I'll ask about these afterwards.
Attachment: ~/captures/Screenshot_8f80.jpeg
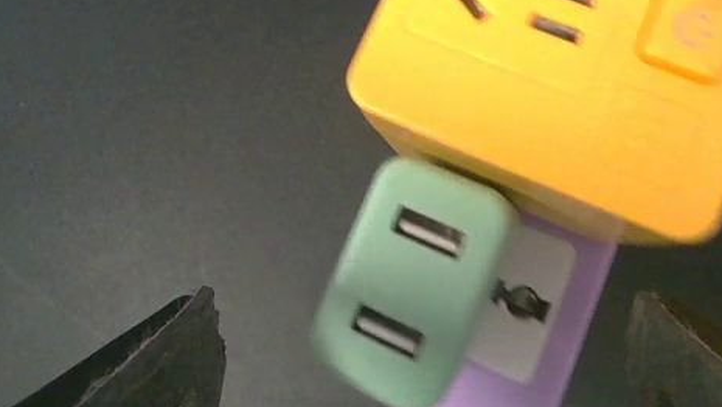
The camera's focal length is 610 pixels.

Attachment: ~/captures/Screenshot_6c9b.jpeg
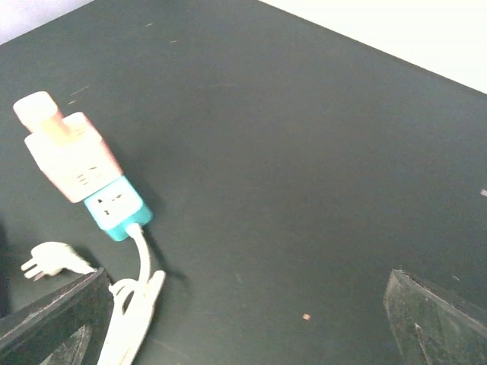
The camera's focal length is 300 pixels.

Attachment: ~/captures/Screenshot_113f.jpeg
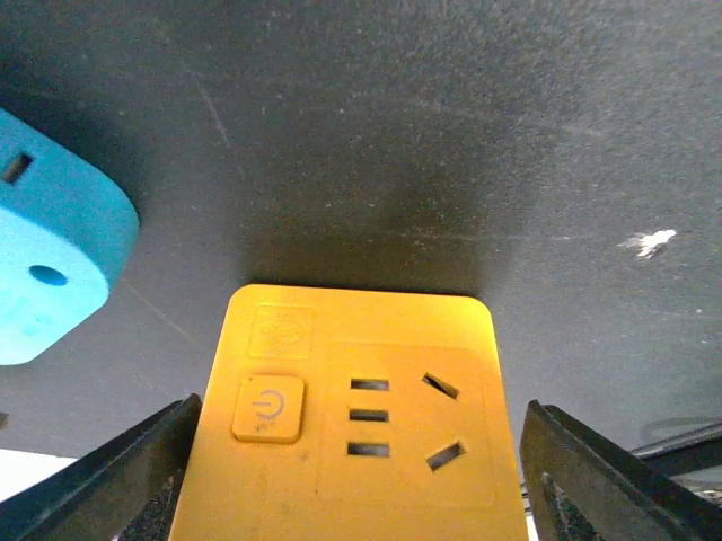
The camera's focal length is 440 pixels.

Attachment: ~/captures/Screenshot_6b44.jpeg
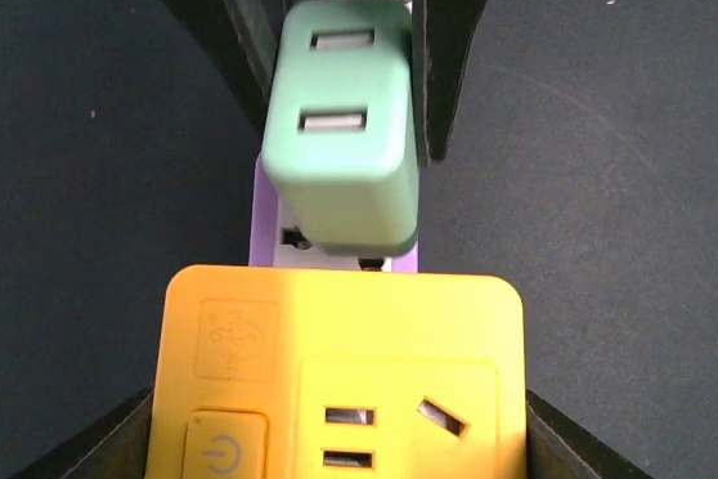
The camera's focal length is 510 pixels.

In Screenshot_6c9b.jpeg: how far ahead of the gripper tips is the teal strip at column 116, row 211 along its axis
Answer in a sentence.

The teal strip at column 116, row 211 is 187 millimeters ahead.

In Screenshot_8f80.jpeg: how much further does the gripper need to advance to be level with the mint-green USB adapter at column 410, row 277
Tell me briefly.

10 millimeters along the approach axis.

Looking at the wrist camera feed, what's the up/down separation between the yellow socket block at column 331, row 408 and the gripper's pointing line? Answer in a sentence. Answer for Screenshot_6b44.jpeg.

Moving 14 millimeters up aligns it.

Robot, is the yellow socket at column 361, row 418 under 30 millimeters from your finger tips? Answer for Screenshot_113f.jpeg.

yes

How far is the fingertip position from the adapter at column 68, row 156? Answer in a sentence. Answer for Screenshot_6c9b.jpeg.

The gap is 256 millimeters.

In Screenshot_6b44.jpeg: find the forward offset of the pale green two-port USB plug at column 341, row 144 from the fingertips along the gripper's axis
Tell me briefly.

14 millimeters ahead.

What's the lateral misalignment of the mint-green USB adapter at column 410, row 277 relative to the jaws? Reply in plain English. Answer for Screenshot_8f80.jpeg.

2 millimeters to the left to line up with the mint-green USB adapter at column 410, row 277.

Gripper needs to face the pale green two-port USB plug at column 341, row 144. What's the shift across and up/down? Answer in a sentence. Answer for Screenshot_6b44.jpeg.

Adjust 1 millimeter to the right and 49 millimeters up.

